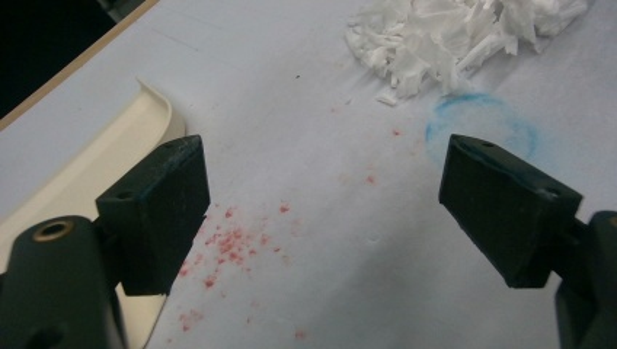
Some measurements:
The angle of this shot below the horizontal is 53 degrees.
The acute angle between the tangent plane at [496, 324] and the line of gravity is 90 degrees.
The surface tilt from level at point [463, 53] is 6 degrees.
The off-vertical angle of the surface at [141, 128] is 87 degrees.
